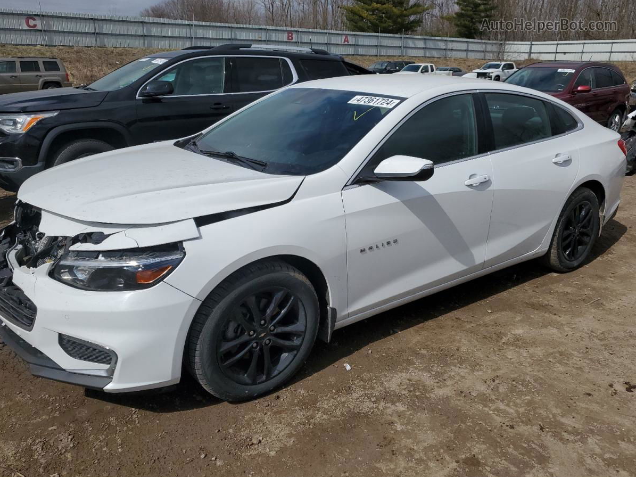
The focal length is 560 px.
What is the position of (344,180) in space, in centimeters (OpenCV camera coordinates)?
(15, -32, 310)

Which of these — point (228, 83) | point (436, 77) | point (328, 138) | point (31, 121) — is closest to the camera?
point (328, 138)

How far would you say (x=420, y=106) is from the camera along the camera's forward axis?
3511 mm

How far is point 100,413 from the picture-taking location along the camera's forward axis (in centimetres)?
287

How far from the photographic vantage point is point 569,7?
5342 cm

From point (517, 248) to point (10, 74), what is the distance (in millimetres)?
23450

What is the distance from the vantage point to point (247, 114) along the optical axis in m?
4.14

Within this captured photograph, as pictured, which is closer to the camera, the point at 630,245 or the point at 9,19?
the point at 630,245

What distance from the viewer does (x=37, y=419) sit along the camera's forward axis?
9.26ft

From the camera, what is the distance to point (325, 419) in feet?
9.40

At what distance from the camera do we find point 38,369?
2.63 metres

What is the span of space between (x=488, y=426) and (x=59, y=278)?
87.6 inches

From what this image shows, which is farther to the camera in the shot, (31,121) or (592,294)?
(31,121)

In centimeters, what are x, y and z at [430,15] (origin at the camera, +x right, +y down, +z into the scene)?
(1296, -2578, 6427)

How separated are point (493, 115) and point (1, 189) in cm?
645

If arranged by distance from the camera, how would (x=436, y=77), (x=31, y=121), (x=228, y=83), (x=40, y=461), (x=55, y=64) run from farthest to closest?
(x=55, y=64), (x=228, y=83), (x=31, y=121), (x=436, y=77), (x=40, y=461)

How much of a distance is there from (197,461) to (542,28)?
203ft

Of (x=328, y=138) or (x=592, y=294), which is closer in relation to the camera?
(x=328, y=138)

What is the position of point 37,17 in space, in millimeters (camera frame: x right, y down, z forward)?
(-16240, -12774, 32000)

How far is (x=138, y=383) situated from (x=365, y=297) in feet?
4.47

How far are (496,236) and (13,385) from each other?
320 centimetres

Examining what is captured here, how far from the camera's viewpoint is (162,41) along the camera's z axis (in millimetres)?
35720

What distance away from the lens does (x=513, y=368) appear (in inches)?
132
